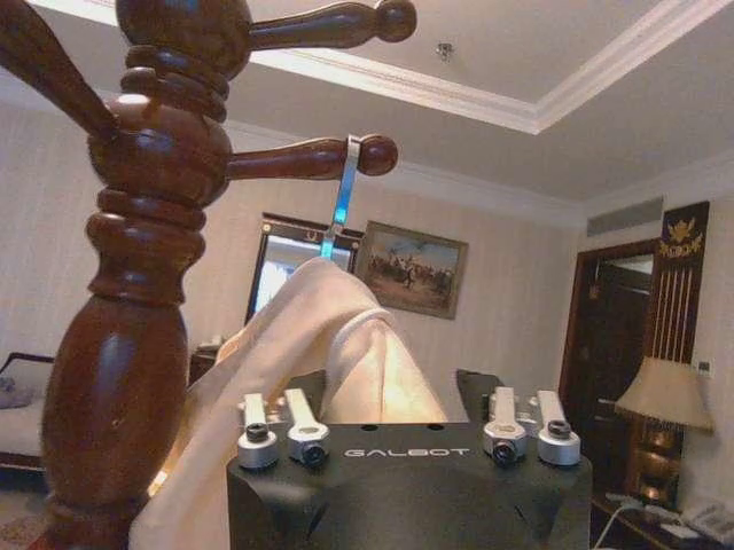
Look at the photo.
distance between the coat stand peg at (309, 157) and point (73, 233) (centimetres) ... 345.2
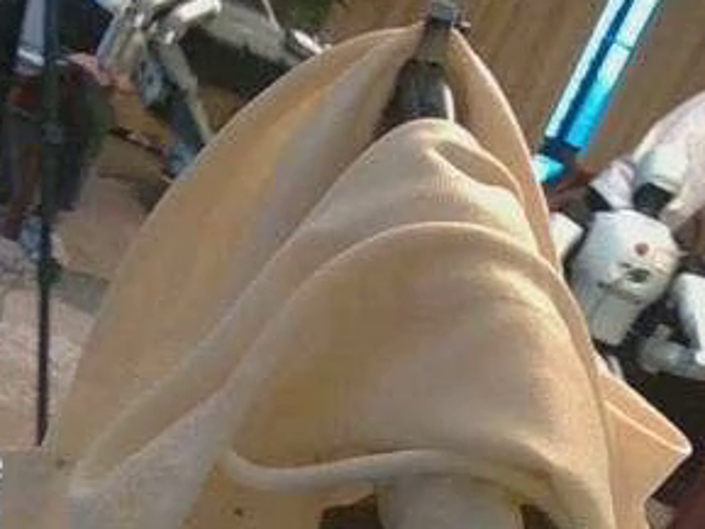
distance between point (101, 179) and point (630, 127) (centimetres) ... 280.7
